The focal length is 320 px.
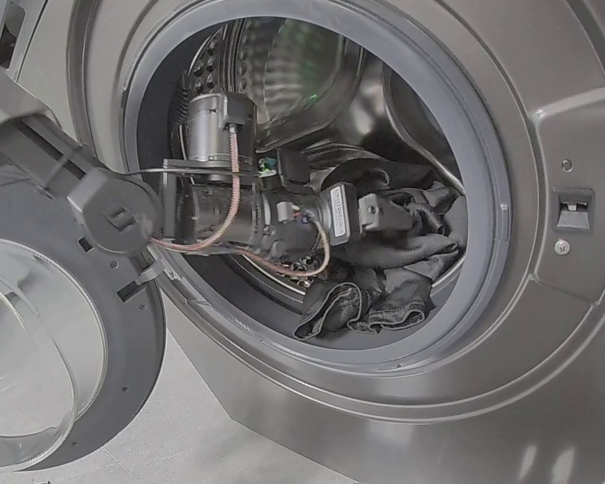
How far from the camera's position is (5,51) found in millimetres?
245

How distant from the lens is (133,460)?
57.2cm

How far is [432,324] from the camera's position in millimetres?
233

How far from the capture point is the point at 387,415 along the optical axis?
1.012 feet

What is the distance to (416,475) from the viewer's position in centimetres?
34.1

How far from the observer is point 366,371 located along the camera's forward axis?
0.975 feet

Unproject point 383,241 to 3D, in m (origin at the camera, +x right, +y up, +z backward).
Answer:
(0.080, 0.002, -0.335)

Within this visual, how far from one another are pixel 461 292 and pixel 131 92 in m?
0.28

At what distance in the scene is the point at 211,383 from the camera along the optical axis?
53.5cm

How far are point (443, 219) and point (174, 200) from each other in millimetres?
244

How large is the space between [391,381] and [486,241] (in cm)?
16.4

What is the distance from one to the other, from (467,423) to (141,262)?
0.38m

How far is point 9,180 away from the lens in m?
0.25

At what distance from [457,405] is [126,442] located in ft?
2.54

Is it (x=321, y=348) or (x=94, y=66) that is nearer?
(x=94, y=66)

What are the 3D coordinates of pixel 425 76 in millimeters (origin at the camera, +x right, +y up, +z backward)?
(60, 78, -152)

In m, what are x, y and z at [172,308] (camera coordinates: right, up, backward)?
(-0.179, -0.089, -0.420)

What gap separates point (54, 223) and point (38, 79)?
16.0 centimetres

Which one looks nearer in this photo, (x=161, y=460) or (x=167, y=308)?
(x=167, y=308)

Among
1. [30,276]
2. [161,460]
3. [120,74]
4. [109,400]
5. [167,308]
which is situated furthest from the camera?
[161,460]

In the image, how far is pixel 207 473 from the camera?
51.8 cm

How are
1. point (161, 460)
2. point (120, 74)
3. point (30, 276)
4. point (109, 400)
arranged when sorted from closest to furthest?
point (120, 74) → point (30, 276) → point (109, 400) → point (161, 460)
